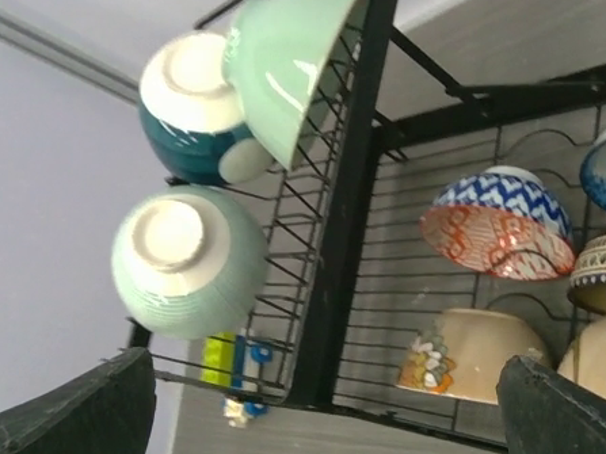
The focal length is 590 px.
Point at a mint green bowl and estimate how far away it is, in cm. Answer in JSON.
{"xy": [294, 34], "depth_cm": 30.8}
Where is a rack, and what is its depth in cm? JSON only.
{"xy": [362, 282], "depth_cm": 63.2}
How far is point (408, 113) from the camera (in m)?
0.649
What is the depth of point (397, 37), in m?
0.412
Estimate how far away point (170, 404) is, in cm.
88.0
